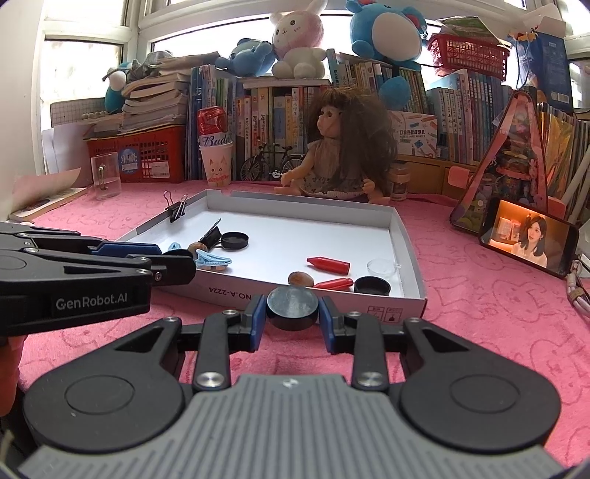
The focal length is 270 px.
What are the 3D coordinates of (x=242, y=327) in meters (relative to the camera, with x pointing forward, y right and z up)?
(0.100, -0.018, -0.035)

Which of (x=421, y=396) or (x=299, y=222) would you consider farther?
(x=299, y=222)

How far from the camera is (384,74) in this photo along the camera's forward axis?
0.540m

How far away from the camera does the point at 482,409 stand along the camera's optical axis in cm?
3.8

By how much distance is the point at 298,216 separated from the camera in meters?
0.412

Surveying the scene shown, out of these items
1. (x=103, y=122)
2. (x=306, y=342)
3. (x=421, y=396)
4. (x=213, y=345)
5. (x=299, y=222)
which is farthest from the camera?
(x=103, y=122)

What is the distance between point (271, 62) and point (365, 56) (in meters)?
0.259

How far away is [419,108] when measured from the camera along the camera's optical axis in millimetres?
542

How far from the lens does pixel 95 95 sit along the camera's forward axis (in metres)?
0.669

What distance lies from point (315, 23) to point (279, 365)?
2.424ft

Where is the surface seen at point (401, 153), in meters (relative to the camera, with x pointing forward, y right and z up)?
(0.545, 0.237, 0.176)

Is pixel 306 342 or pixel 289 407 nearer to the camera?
pixel 289 407

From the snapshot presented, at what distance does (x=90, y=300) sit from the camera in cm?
7.9

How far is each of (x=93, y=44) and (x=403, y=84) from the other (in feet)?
3.232

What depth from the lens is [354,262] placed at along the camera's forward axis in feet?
0.976

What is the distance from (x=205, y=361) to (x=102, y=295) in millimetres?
54

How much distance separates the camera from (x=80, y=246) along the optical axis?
0.465 ft

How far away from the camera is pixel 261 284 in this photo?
20.2 cm

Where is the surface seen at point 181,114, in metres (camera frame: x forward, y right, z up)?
(0.597, -0.272, 0.299)

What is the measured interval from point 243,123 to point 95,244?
0.548 metres

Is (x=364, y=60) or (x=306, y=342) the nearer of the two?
(x=306, y=342)

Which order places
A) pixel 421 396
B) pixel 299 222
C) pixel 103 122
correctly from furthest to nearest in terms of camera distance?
pixel 103 122
pixel 299 222
pixel 421 396

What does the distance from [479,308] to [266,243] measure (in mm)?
252
